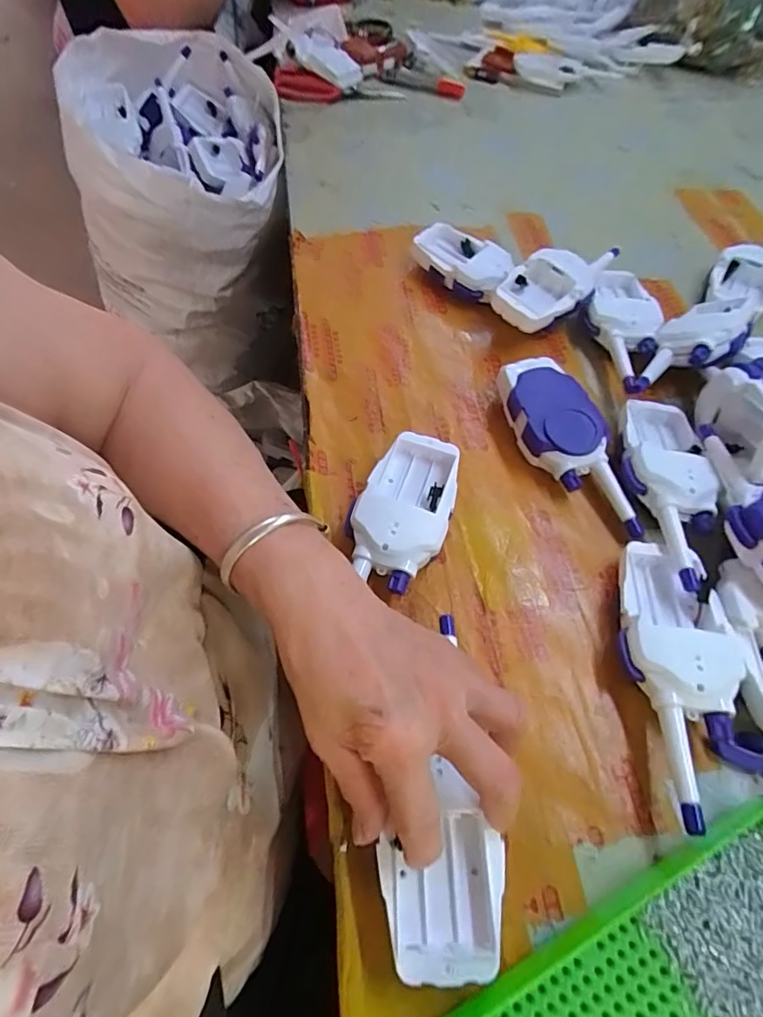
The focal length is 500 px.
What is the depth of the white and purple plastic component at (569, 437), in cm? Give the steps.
Opposite edges: (556, 363), (629, 535)
True span ≈ 14.8 cm
Span in pixels = √((629 − 556)² + (535 − 363)²) = 187 px
Depth = focal length × true span / span in pixels = 500 × 14.8 / 187 = 39.6 cm
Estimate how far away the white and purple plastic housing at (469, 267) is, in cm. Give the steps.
Opposite edges: (413, 238), (508, 275)
True span ≈ 10.3 cm
Span in pixels = √((508 − 413)² + (275 − 238)²) = 102 px
Depth = focal length × true span / span in pixels = 500 × 10.3 / 102 = 50.5 cm
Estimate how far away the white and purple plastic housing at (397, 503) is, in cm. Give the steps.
Opposite edges: (430, 437), (366, 580)
True span ≈ 11.3 cm
Span in pixels = √((430 − 366)² + (580 − 437)²) = 157 px
Depth = focal length × true span / span in pixels = 500 × 11.3 / 157 = 36.0 cm
